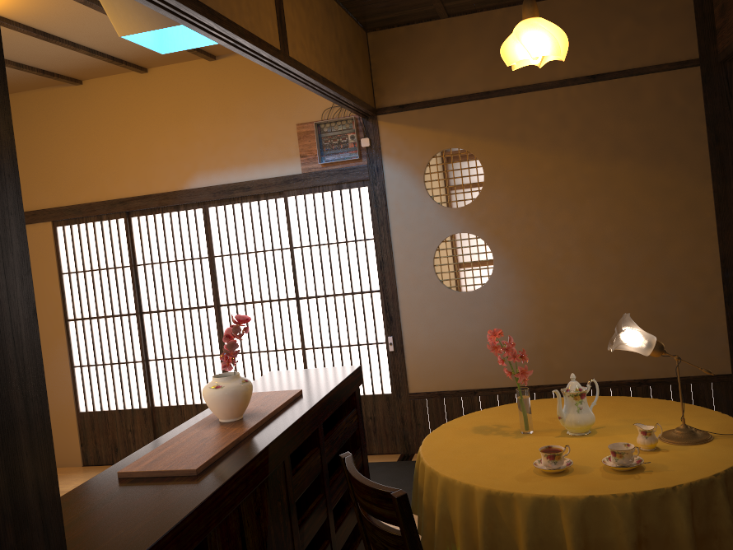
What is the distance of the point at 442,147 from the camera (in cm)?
508

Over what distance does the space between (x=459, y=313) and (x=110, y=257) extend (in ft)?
15.4

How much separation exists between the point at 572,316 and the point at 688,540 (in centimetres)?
268

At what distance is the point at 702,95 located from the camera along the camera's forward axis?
15.3ft

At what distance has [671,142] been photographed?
15.5 feet

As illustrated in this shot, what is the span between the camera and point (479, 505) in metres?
2.59

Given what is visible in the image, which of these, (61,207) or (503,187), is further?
(61,207)

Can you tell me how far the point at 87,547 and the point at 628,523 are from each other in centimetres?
163

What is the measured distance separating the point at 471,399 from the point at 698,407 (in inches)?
81.9

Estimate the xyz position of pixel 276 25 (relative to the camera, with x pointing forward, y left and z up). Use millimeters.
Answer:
(3253, 407, 1123)

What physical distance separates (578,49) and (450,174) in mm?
11196

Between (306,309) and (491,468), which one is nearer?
(491,468)

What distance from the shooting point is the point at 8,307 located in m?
1.47

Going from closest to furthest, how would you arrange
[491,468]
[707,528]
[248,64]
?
[707,528], [491,468], [248,64]

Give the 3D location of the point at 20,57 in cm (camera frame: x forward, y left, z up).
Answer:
(485, 233, 146)

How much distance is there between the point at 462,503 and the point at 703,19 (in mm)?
3622

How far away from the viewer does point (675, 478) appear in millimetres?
2474

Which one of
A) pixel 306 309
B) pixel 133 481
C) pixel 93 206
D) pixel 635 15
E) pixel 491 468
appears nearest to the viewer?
pixel 133 481

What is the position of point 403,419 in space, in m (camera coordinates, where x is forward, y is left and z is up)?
(5.31, -0.27, -1.04)

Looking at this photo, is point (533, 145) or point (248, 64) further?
point (248, 64)

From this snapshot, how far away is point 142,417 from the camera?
5827mm

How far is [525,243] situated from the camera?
16.4 ft

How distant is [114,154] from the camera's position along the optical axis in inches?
223
